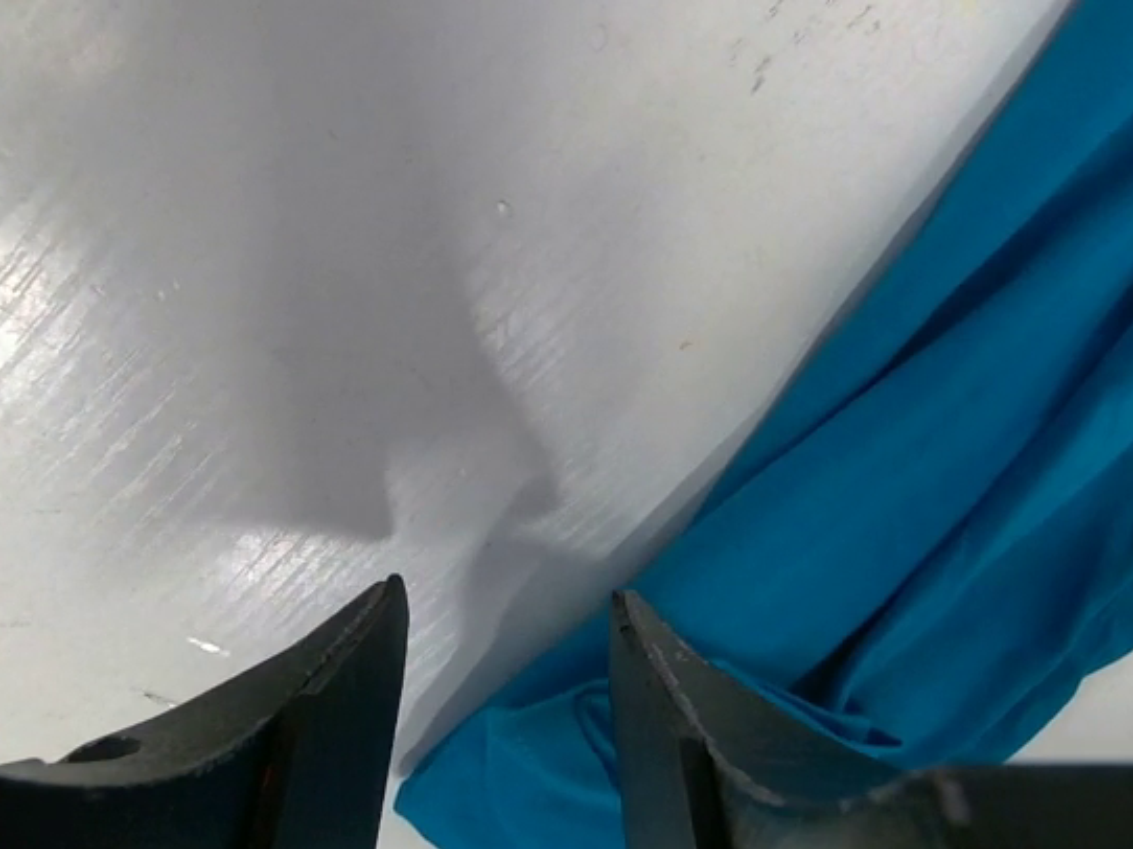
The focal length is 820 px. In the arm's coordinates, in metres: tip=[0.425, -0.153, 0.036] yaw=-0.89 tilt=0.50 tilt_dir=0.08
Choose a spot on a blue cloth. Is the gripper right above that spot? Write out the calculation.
Blue cloth: pixel (962, 517)
Where the gripper would land: (477, 542)
Offset right in the picture ≈ 0.115 m
Offset up in the picture ≈ -0.006 m, after correcting for the viewing angle (in raw pixels, the point is above the landing spot)
Picture right, in the arm's axes = (cos(yaw), sin(yaw)) = (cos(-0.89), sin(-0.89)) = (0.629, -0.777)
Picture up, in the arm's axes = (-sin(yaw), cos(yaw)) = (0.777, 0.629)
Move = offset right × picture right + offset up × picture up = 0.115 × (0.629, -0.777) + (-0.006) × (0.777, 0.629) = (0.068, -0.093) m
Goal = tip + move = (0.425, -0.153) + (0.068, -0.093) = (0.493, -0.246) m
Distance to move = √(0.068² + (-0.093)²) = 0.115 m
Lined up (within 0.02 m)? 0.115 ≥ 0.02, so no
